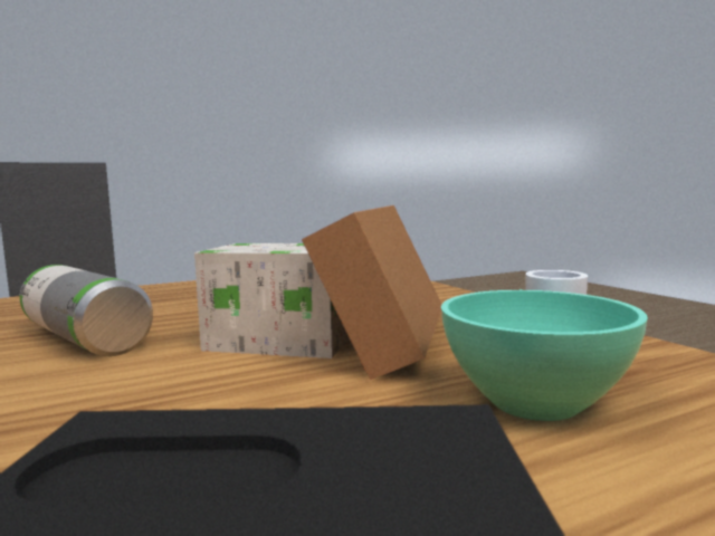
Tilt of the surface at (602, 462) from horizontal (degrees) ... 0
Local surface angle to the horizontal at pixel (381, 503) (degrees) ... 0
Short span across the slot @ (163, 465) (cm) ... 3.5
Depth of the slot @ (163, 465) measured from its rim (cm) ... 0.5
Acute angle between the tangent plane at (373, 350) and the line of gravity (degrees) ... 0
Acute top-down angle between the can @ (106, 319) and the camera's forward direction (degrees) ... 46
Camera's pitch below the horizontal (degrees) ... 8
